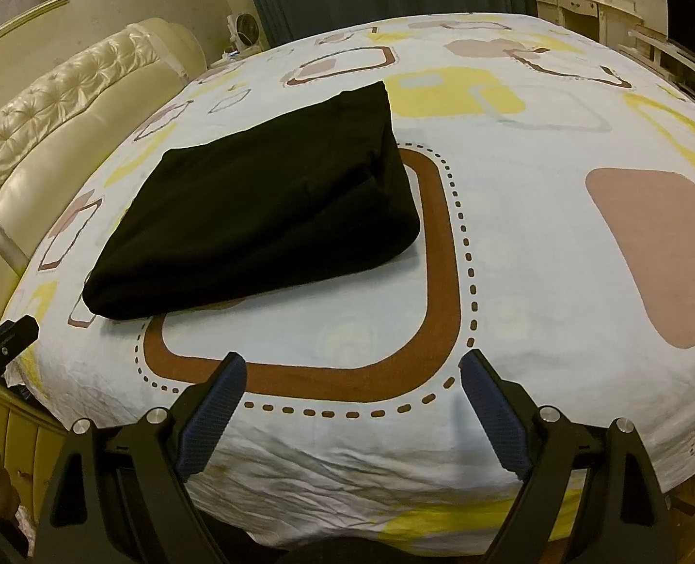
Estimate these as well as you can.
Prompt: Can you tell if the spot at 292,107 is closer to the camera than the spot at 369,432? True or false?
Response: false

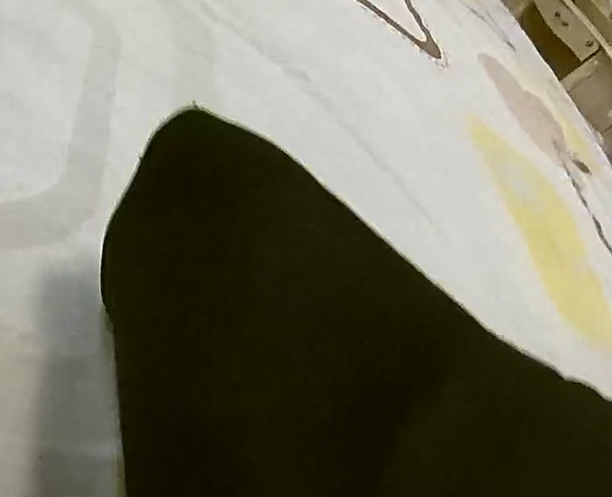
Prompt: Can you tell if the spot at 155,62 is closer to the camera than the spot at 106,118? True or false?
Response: false

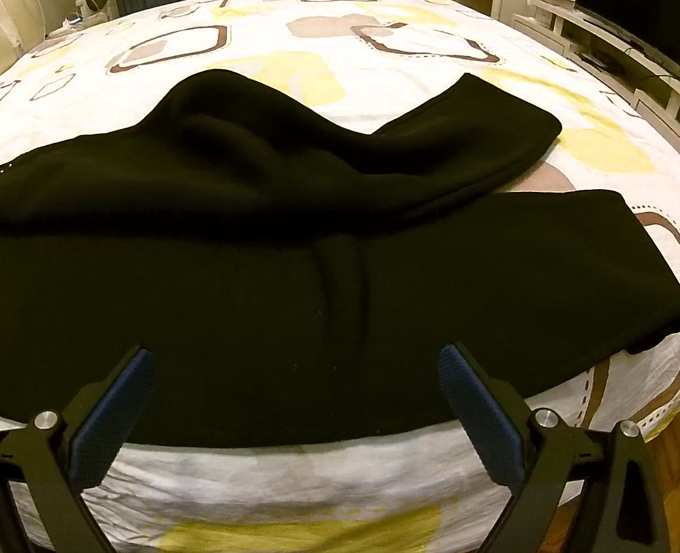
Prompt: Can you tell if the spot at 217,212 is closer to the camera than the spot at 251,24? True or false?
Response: true

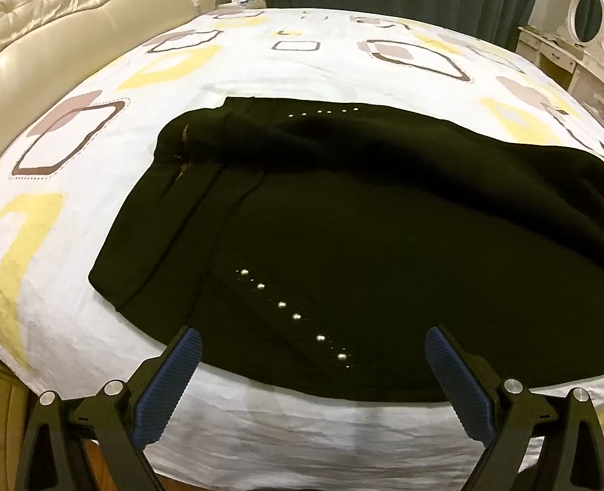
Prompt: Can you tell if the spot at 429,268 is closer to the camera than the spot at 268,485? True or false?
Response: false

